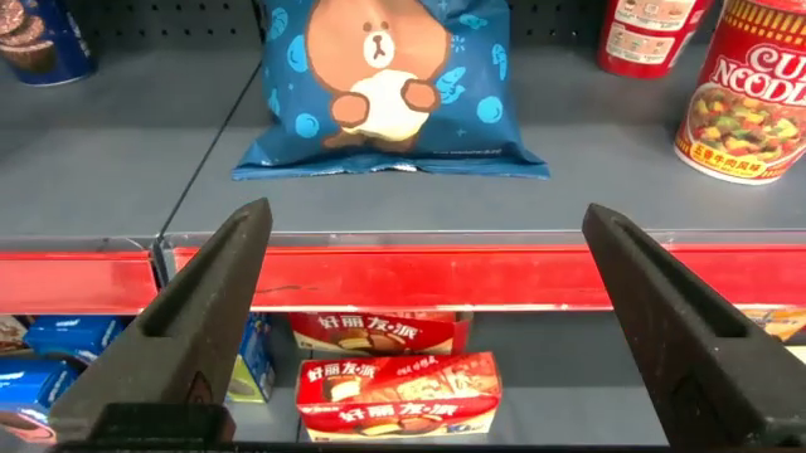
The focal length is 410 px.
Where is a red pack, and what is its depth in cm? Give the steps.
Position in the image: (409, 395)
Endpoints: (297, 401), (500, 393)
Span in the image = √((500 - 297)² + (401 - 393)²) = 203 px
Actual span ≈ 24.7 cm
Depth = focal length · actual span / span in the image = 410 · 24.7 / 203 = 49.9 cm
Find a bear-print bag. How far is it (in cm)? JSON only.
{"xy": [387, 95], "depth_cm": 26.4}
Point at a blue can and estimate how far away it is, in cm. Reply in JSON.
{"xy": [43, 45], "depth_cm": 36.2}
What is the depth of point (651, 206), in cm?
26.0
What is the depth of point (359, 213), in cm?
25.7
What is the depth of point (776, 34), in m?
0.22
